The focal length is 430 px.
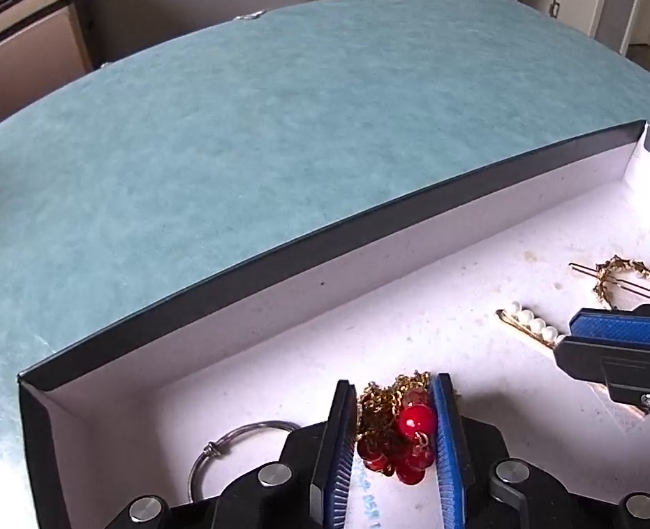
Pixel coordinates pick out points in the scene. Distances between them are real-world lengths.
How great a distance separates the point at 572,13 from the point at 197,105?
2.38 meters

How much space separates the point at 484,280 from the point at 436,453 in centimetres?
7.7

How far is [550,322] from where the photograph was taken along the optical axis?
147mm

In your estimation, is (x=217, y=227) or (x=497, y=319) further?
(x=217, y=227)

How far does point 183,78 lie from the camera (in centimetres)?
31.3

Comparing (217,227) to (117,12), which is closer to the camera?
(217,227)

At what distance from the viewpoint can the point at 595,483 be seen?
0.11 m

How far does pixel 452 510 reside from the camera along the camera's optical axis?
7.0cm

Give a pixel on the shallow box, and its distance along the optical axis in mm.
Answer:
(269, 307), 145 mm

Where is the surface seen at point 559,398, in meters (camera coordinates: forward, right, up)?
(0.128, 0.080, -0.046)

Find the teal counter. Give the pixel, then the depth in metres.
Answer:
(255,118), 0.259 metres

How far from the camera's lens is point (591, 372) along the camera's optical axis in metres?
0.12

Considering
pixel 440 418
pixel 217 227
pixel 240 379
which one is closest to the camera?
pixel 440 418

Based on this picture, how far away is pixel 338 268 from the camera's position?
147 mm

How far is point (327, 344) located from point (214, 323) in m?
0.04

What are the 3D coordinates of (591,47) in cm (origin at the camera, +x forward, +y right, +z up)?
(32.8, 25.3, 22.3)

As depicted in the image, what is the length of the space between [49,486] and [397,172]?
0.20 m

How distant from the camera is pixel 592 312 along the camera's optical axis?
12.6 centimetres

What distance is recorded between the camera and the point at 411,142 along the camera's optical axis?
0.23m
